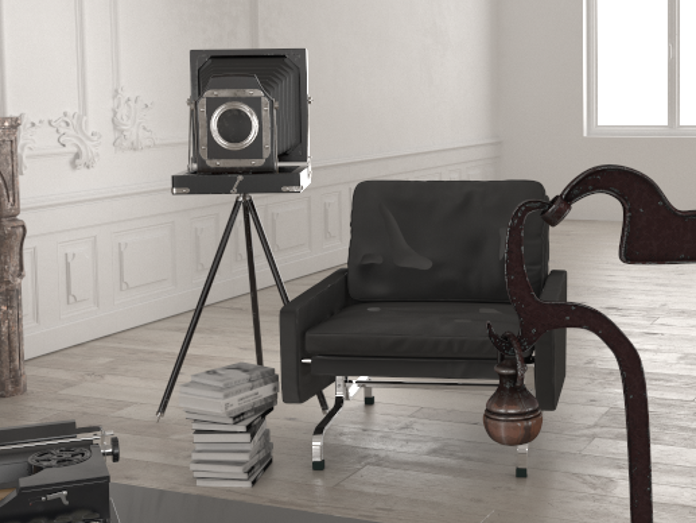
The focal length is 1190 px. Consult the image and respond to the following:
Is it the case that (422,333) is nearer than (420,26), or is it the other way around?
(422,333)

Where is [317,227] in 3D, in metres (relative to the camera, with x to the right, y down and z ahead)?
(-0.22, -0.25, 8.74)

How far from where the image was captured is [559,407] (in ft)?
16.4

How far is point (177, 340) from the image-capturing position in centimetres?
657

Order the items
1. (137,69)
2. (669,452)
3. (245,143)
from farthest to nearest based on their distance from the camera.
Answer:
(137,69)
(245,143)
(669,452)

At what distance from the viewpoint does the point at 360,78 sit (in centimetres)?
923

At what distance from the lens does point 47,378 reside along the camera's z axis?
5.81 m

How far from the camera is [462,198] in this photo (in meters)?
4.84

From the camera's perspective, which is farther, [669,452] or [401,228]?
[401,228]

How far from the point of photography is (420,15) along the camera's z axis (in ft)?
33.4

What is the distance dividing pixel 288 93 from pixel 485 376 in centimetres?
164

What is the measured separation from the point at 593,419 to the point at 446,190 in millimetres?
1101

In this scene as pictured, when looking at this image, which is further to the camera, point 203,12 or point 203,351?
point 203,12

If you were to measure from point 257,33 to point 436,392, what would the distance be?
3.45 metres

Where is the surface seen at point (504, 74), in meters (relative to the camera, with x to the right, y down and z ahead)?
(1.57, -1.88, 11.85)

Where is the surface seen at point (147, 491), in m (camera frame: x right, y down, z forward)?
(-0.23, 0.27, 1.45)

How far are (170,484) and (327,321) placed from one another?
0.78 m

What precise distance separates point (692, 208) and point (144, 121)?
6.17 meters

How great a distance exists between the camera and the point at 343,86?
901cm

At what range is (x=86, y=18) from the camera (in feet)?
21.1

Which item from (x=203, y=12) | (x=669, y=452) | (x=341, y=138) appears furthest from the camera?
(x=341, y=138)

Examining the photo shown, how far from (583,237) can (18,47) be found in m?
5.73

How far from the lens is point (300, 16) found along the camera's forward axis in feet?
27.5
